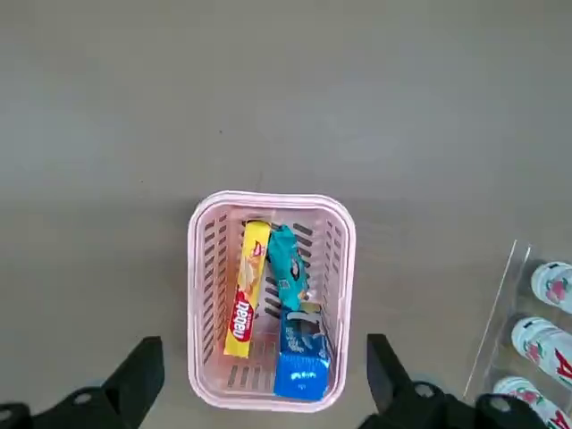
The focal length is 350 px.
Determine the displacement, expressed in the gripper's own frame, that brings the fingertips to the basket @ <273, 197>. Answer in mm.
9mm to the left; 48mm up; 256mm forward.
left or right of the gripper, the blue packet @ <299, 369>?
Right.
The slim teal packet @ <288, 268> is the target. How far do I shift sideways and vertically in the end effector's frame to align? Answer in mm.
9mm to the right; 66mm down.
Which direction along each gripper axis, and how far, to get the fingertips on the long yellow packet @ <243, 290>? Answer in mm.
53mm to the left; 86mm down; 314mm forward.
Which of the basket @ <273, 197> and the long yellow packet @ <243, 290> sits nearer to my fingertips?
The basket.
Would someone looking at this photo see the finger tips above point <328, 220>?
No.
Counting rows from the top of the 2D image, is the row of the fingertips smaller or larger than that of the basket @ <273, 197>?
Larger.
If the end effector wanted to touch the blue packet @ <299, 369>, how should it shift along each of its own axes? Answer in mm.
22mm to the right; 152mm down; 231mm forward.
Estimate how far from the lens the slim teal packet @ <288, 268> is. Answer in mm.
520mm.
